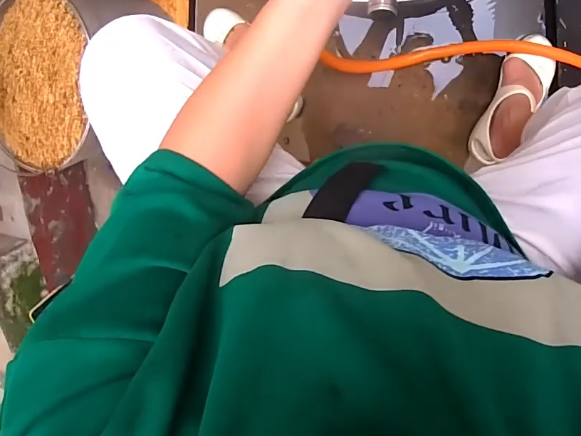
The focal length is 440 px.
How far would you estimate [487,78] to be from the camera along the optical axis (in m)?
0.706

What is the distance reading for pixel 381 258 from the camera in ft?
0.786

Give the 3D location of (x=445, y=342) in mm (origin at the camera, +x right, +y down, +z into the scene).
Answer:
(76, 66, 209)

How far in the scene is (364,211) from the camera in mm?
345

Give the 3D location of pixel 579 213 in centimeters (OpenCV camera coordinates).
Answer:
(24.6, 0.5, 32.0)

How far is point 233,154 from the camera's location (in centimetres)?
34.4

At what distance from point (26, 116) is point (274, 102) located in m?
0.460

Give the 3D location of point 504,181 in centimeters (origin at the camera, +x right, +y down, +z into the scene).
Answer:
(20.4, -3.1, 38.3)

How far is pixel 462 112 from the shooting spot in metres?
0.746

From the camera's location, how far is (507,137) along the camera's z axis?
2.028 feet

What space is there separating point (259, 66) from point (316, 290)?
0.611 feet

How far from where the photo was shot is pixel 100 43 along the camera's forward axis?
1.249 ft

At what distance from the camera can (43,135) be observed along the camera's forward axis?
601mm

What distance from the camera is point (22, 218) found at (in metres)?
0.799
